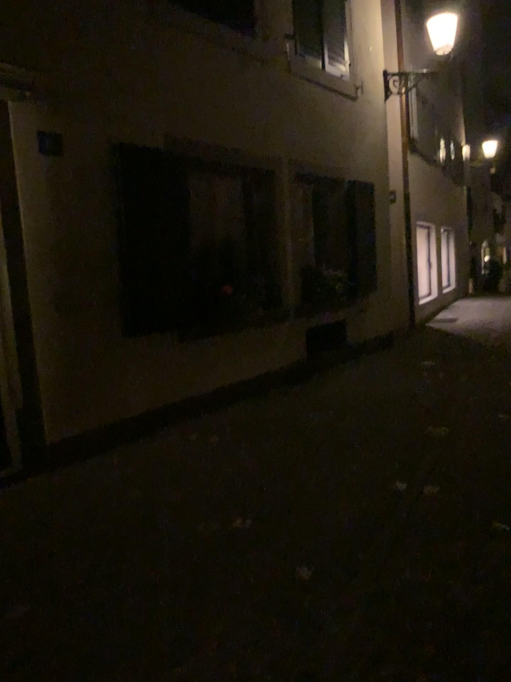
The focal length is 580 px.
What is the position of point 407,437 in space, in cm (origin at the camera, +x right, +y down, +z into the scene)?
(118, 80, 446)

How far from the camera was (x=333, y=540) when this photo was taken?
3002mm

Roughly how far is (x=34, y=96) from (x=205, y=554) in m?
3.16

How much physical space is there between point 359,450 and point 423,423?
80 centimetres

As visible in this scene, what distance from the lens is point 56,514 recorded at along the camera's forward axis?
11.1ft

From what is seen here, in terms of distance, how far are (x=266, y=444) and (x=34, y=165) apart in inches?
102

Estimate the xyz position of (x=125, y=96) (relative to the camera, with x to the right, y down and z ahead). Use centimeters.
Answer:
(-103, -189, 457)

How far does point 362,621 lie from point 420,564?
510 millimetres

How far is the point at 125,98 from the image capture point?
4570 mm

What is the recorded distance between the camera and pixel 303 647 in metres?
2.26

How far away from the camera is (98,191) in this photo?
174 inches

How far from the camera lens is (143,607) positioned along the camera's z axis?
8.26ft

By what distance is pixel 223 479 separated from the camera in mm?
3824

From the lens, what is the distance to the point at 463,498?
3391 mm

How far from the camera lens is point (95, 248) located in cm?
441

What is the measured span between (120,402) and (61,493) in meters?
1.10

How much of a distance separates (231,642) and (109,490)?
1.64 m

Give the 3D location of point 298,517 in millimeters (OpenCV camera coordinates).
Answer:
(249, 1042, 3277)
